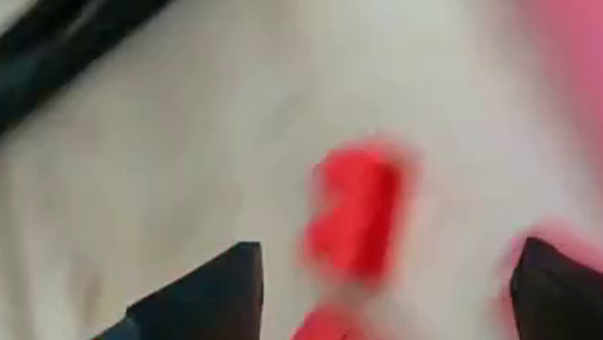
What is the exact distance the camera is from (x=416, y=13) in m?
0.32

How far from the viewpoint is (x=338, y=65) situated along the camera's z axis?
1.084 ft

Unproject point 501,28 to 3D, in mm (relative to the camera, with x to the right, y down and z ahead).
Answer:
(99, -69, 289)

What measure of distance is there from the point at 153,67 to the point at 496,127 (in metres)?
0.23

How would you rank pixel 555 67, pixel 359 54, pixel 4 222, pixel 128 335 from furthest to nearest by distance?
pixel 4 222
pixel 359 54
pixel 555 67
pixel 128 335

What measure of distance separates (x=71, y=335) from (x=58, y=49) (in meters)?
0.19

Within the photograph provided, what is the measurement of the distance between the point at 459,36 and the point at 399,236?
105mm

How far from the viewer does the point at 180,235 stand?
1.169ft

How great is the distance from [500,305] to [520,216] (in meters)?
0.04

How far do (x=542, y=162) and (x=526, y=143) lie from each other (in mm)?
12

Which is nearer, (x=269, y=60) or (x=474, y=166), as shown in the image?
(x=474, y=166)

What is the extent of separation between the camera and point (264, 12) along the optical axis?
1.205 ft

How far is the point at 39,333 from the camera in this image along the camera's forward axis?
39.8 cm

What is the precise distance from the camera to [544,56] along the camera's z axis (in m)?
0.28

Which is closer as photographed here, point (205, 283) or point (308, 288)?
point (205, 283)

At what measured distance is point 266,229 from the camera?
328mm

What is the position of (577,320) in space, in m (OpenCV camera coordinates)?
(0.038, 0.021, 0.081)

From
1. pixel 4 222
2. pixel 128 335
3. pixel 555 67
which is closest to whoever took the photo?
pixel 128 335

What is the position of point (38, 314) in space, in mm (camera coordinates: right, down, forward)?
(-171, 94, 403)

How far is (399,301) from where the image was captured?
0.923 feet

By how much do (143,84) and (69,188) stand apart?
0.287 ft

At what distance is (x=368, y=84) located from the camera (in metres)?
0.32

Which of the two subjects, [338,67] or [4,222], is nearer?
[338,67]
